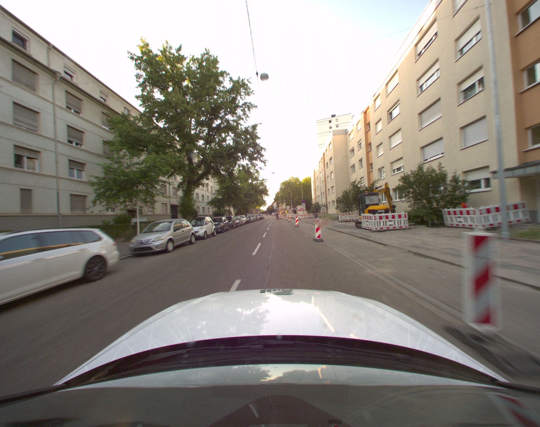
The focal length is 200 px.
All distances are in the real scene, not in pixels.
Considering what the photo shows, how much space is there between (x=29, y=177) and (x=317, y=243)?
20945mm

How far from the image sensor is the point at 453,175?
13362 mm

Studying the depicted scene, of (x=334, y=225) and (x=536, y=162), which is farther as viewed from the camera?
(x=334, y=225)

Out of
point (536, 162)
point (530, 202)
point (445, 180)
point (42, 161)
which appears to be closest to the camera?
point (536, 162)

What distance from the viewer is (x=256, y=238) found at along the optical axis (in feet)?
41.2

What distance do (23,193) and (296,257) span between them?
20.5 metres

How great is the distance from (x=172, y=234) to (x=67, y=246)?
4758 mm

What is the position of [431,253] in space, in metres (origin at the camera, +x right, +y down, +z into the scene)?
(4.84, 1.25, 6.20)

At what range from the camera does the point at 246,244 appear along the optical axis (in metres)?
10.1

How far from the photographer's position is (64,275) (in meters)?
4.44

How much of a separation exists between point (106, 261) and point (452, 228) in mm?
15371

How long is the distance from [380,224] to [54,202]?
2479cm

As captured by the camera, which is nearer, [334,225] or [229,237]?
[229,237]

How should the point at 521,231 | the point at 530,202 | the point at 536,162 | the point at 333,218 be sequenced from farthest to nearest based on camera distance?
the point at 333,218, the point at 530,202, the point at 536,162, the point at 521,231

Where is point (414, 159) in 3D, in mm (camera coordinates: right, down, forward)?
(12172, -4538, 17524)

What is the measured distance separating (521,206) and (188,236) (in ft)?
54.2

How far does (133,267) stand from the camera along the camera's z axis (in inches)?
256

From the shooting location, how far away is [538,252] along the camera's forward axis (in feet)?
17.7

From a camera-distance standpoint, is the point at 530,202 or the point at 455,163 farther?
the point at 455,163

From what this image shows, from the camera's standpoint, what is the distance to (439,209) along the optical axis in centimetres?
1220

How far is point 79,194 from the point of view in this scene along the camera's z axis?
18.4m

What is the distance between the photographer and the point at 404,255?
6.53 metres

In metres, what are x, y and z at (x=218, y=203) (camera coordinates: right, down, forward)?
(-10.95, -1.65, 40.23)
